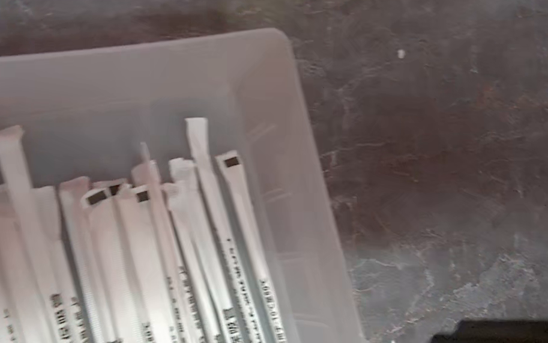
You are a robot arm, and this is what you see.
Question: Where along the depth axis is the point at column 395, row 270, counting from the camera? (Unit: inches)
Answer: 12.2 inches

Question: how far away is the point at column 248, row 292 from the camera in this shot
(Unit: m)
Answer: 0.234 meters

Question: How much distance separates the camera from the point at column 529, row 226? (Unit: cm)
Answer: 40.1 centimeters

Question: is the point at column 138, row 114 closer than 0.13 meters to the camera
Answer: no

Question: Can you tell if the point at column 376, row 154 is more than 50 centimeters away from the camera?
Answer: no

